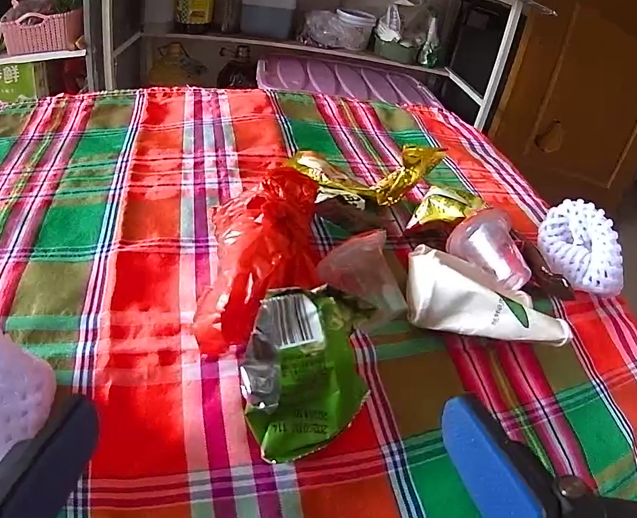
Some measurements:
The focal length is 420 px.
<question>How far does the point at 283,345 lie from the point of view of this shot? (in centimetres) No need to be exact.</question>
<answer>roughly 15 centimetres</answer>
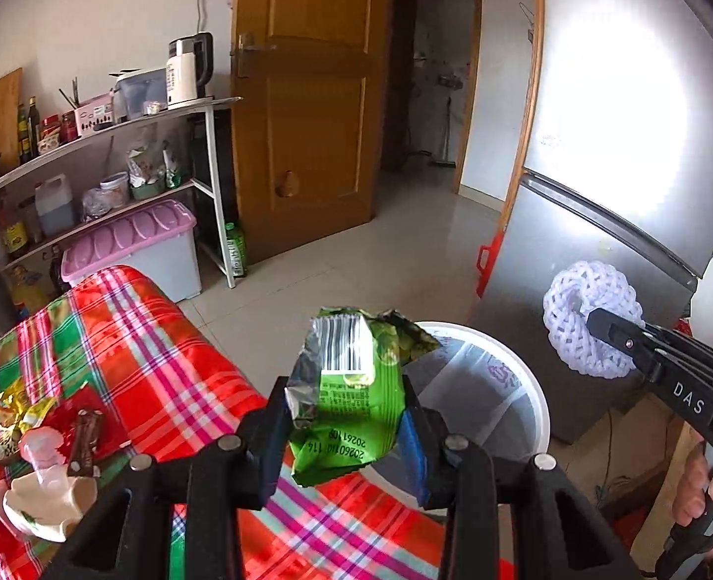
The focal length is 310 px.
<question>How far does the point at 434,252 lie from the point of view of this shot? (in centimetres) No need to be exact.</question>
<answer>roughly 153 centimetres</answer>
